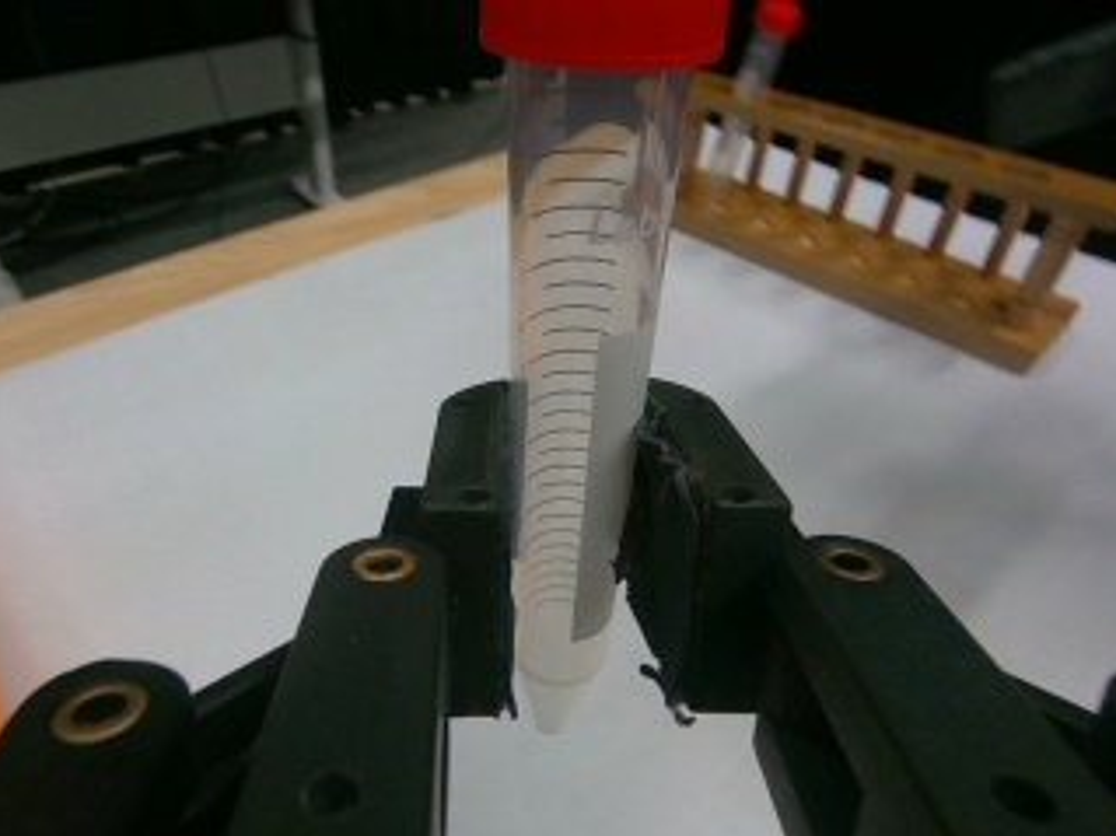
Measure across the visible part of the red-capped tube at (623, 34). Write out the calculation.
Actual span ≈ 2.1 cm
Opposite edges: (484, 34), (722, 34)
Span in the image = 722 - 484 = 238 px
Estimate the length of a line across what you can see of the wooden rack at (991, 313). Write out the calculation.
Actual span ≈ 9.2 cm
Opposite edges: (870, 309), (920, 130)
Span in the image = sqrt((920 - 870)^2 + (309 - 130)^2) = 186 px
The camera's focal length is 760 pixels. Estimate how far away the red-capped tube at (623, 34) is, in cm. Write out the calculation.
Distance from the camera = focal length * actual span / span in the image = 760 * 2.1 / 238 = 6.7 cm
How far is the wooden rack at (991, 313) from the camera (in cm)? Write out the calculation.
Distance from the camera = focal length * actual span / span in the image = 760 * 9.2 / 186 = 37.6 cm
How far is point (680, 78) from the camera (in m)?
0.068
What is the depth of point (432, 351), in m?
0.375
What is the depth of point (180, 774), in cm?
5.6
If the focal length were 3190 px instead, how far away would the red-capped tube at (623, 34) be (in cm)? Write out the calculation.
Distance from the camera = focal length * actual span / span in the image = 3190 * 2.1 / 238 = 28.1 cm
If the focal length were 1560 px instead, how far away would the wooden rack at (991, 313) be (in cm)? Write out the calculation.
Distance from the camera = focal length * actual span / span in the image = 1560 * 9.2 / 186 = 77.2 cm
